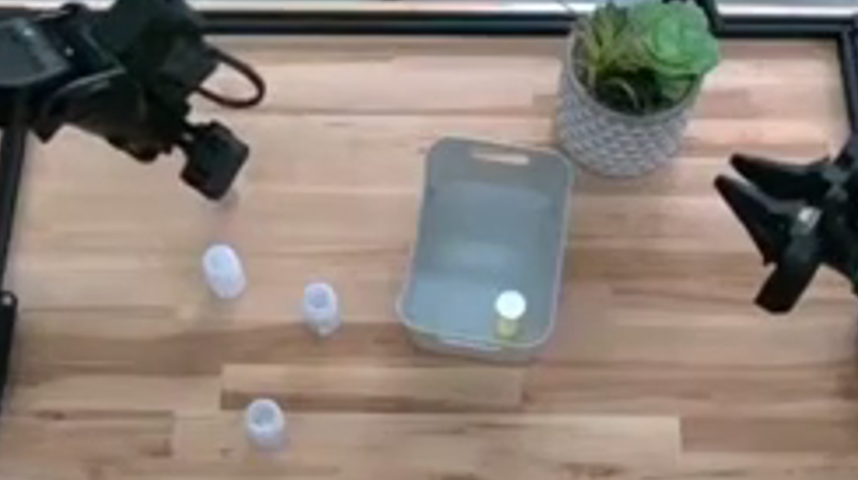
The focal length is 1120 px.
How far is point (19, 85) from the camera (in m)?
0.779
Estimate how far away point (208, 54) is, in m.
0.951
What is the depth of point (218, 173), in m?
0.935
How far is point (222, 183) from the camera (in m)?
0.942
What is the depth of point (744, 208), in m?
0.908
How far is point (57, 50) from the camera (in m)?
0.811
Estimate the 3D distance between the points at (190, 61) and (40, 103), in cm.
16.7
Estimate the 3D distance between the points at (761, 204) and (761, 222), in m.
0.020
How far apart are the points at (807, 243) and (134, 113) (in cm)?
53.8
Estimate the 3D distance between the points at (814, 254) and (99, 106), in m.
0.560
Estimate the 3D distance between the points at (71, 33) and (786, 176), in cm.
58.4
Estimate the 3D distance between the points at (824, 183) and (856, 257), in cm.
7.2
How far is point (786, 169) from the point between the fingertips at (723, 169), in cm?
5.1
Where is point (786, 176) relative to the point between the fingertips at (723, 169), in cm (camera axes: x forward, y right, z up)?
-0.6, 5.1, -0.6
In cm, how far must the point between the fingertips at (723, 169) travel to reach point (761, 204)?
5.4
